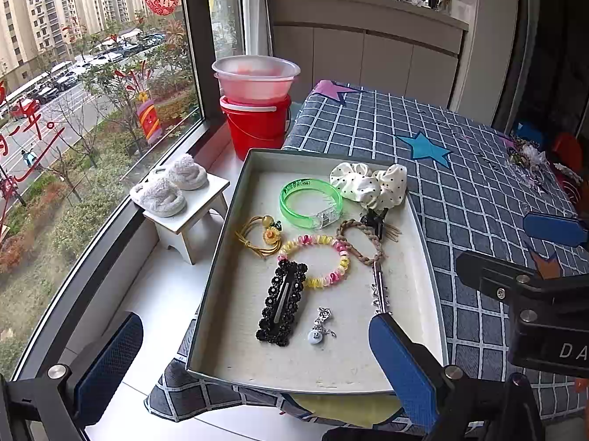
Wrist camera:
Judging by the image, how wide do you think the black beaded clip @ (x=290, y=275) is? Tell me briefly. roughly 0.029 metres
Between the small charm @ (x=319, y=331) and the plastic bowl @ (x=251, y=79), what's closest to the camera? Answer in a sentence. It looks like the small charm is nearer.
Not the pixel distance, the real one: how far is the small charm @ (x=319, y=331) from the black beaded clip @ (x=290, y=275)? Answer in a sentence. It comes to 0.058 metres.
